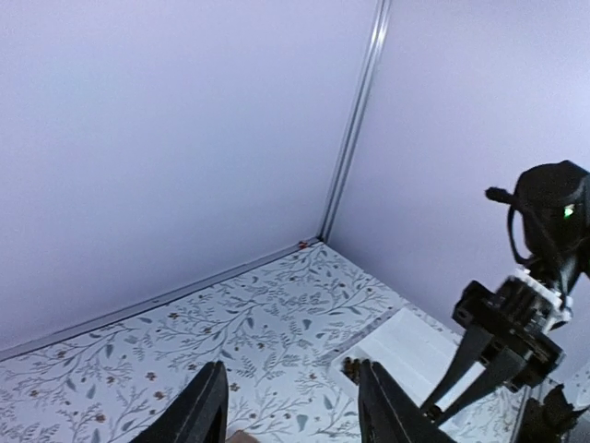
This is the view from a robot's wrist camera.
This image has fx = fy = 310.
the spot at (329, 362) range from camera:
555 mm
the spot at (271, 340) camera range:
578 mm
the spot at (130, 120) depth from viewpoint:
420 mm
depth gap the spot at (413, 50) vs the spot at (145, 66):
270 mm
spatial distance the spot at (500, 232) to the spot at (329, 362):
476 mm
